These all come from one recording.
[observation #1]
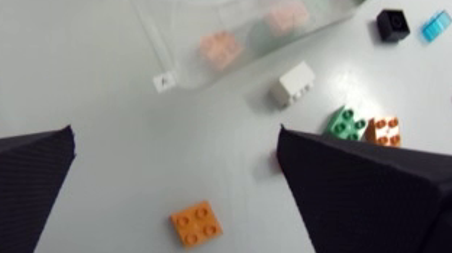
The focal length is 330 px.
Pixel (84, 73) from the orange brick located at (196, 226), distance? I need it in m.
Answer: ~0.172 meters
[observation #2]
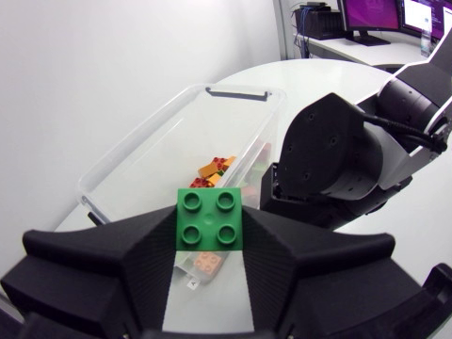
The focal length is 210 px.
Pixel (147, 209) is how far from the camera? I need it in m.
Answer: ~0.334 meters
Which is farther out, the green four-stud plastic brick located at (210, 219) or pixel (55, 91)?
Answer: Pixel (55, 91)
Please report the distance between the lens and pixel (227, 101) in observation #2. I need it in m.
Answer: ~0.360 meters
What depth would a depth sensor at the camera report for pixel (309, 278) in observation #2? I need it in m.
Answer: ~0.043 meters
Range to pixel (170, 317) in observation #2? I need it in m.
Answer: ~0.255 meters
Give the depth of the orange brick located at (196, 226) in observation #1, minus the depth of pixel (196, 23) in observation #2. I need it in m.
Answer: -0.397 meters
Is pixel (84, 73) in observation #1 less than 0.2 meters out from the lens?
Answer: No
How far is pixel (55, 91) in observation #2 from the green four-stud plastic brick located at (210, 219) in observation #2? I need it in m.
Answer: ~0.483 meters
